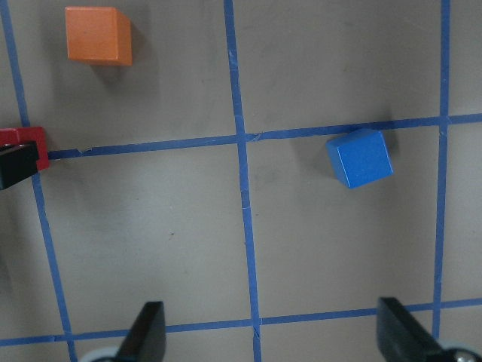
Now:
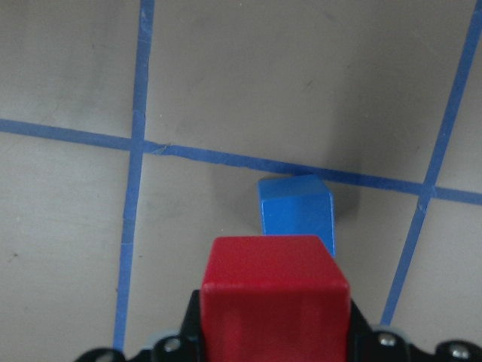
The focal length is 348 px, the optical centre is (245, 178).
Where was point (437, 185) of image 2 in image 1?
[449, 114]
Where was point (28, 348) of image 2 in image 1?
[190, 302]
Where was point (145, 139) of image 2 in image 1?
[245, 132]
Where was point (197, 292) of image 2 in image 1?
on the gripper
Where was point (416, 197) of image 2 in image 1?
[437, 126]
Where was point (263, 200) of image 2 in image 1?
[337, 148]
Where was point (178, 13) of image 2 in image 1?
[251, 47]
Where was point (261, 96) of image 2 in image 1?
[315, 85]
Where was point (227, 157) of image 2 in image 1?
[301, 132]
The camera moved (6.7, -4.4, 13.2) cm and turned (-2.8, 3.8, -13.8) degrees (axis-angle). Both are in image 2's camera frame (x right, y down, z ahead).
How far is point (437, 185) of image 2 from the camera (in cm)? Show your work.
Match in image 1: (449, 114)
Lens distortion: small
With the camera's turn undone = (449, 114) rotated by (2.8, -3.8, 13.8) degrees = (431, 146)
Parallax in y = 146 - 185 = -39 px
Pixels from centre = 146 - 178 = -32 px
Depth = (focal length * move down - pixels from centre * move ahead) / parallax = (348 * (-4.4) - (-32) * 13.2) / (-39) = (-1531.2 - (-422.4)) / (-39) = -1108.8 / (-39) = 28.4 cm
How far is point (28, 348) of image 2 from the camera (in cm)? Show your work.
Match in image 1: (190, 302)
Lens distortion: small
With the camera's turn undone = (190, 302) rotated by (2.8, -3.8, 13.8) degrees = (141, 266)
Parallax in x = 141 - 28 = 113 px
Pixels from centre = 141 - 245 = -104 px
Depth = (focal length * move right - pixels from centre * move ahead) / parallax = (348 * 6.7 - (-104) * 13.2) / 113 = (2331.6 - (-1372.8)) / 113 = 3704.4 / 113 = 32.8 cm
